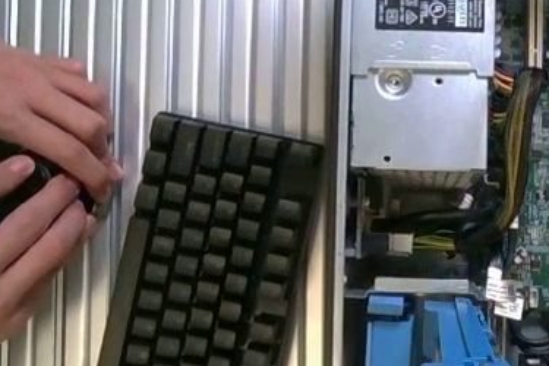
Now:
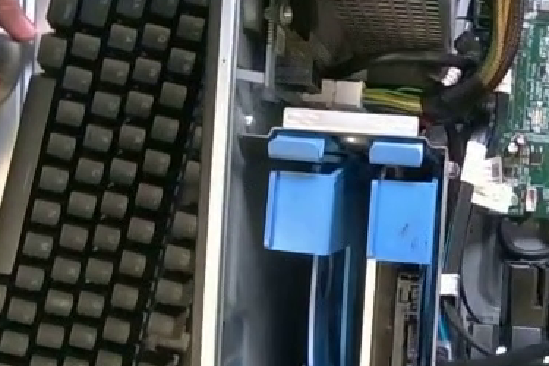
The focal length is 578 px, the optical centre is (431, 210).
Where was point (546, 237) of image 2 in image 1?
[547, 325]
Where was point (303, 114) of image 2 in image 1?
[388, 282]
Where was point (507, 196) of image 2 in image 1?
[519, 307]
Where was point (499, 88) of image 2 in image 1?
[511, 226]
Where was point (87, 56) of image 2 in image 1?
[176, 200]
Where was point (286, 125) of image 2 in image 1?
[376, 289]
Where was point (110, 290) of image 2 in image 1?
out of view
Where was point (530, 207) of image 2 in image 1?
[534, 304]
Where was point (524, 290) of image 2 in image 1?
out of view
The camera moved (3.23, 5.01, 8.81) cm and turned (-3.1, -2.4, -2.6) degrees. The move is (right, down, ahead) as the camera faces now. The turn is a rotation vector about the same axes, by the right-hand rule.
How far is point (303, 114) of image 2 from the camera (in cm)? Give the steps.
In image 1: (388, 282)
Lens distortion: small
With the camera's turn undone = (388, 282) rotated by (3.1, 2.4, 2.6) degrees = (410, 249)
Parallax in y = 249 - 114 = 135 px
Pixels from centre = 249 - 210 = 39 px
Depth = (focal length * move down - pixels from centre * move ahead) / parallax = (578 * 5.01 - 39 * 8.81) / 135 = (2895.78 - 343.59) / 135 = 2552.19 / 135 = 18.9 cm
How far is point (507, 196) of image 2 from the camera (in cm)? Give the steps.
In image 1: (519, 307)
Lens distortion: small
With the camera's turn undone = (519, 307) rotated by (3.1, 2.4, 2.6) degrees = (539, 280)
Parallax in y = 280 - 196 = 84 px
Pixels from centre = 280 - 210 = 70 px
Depth = (focal length * move down - pixels from centre * move ahead) / parallax = (578 * 5.01 - 70 * 8.81) / 84 = (2895.78 - 616.7) / 84 = 2279.08 / 84 = 27.1 cm
